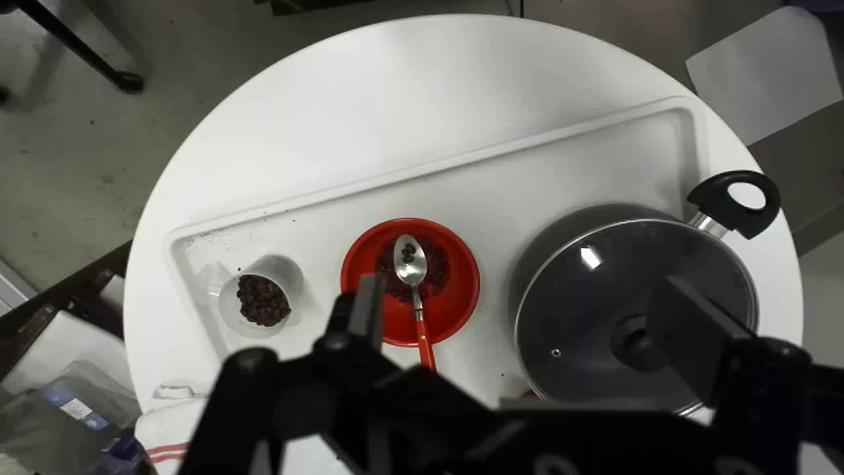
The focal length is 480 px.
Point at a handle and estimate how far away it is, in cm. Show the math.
Location: (740, 218)
Edges: (720, 224), (753, 172)
Apparent span = sqrt((753 - 720)**2 + (224 - 172)**2) = 62 px
True span ~ 5.9 cm
Depth = focal length * true span / apparent span = 480 * 5.9 / 62 = 45.7 cm
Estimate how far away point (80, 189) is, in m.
1.43
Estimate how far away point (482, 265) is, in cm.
61.2
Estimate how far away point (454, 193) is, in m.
0.58
